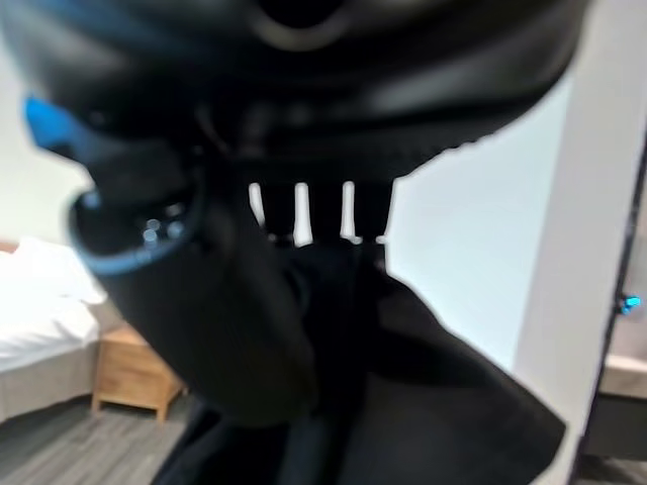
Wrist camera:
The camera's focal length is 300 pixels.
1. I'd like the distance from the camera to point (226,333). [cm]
6.8 cm
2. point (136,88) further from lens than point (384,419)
nope
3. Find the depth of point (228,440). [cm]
9.8 cm
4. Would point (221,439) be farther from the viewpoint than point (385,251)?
nope
